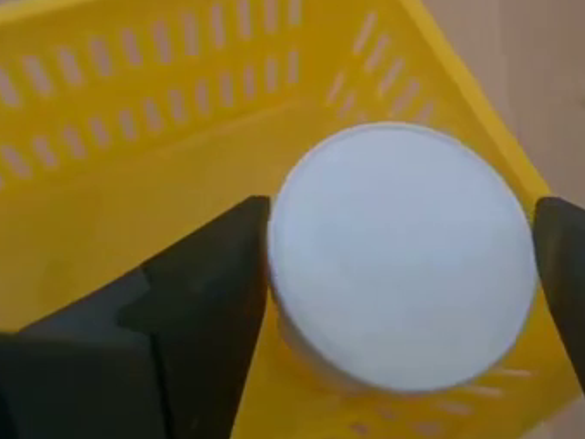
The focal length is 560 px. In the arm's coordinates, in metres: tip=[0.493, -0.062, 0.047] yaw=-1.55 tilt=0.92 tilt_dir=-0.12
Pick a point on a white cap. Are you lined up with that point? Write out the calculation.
White cap: at (406, 277)
Going straight down, the gripper lands at: (402, 239)
Gap right in the picture ≈ -0.003 m
Gap up in the picture ≈ -0.013 m
Picture right, in the arm's axes = (cos(yaw), sin(yaw)) = (cos(-1.55), sin(-1.55)) = (0.021, -1.000)
Picture up, in the arm's axes = (-sin(yaw), cos(yaw)) = (1.000, 0.021)
Move = gap right × picture right + gap up × picture up = -0.003 × (0.021, -1.000) + (-0.013) × (1.000, 0.021) = (-0.013, 0.003) m
Target = tip + move = (0.493, -0.062) + (-0.013, 0.003) = (0.480, -0.059) m
Distance to move = √((-0.013)² + 0.003²) = 0.013 m
Lined up (within 0.02 m)? 0.013 < 0.02, so yes
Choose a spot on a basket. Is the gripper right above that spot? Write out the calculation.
Basket: at (42, 130)
Going straight down, the gripper lands at: (402, 239)
Gap right in the picture ≈ -0.081 m
Gap up in the picture ≈ 0.032 m
Picture right, in the arm's axes = (cos(yaw), sin(yaw)) = (cos(-1.55), sin(-1.55)) = (0.021, -1.000)
Picture up, in the arm's axes = (-sin(yaw), cos(yaw)) = (1.000, 0.021)
Move = gap right × picture right + gap up × picture up = -0.081 × (0.021, -1.000) + 0.032 × (1.000, 0.021) = (0.030, 0.082) m
Target = tip + move = (0.493, -0.062) + (0.030, 0.082) = (0.523, 0.020) m
Distance to move = √(0.030² + 0.082²) = 0.087 m
Lined up (within 0.02 m)? 0.087 ≥ 0.02, so no
